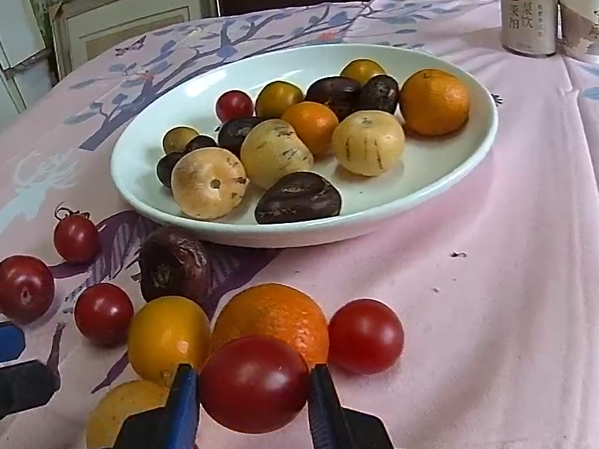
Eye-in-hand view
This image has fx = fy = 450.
Query: Ignore everything else; how wide is the red tomato located at x=363, y=331?
Result: ~2.9 cm
Query: Which of these two is further from the camera: the red tomato located at x=363, y=331, the paper cup?
Result: the paper cup
Query: Which one is more in the foreground, the white plate or the orange located at x=278, y=312?
Result: the orange
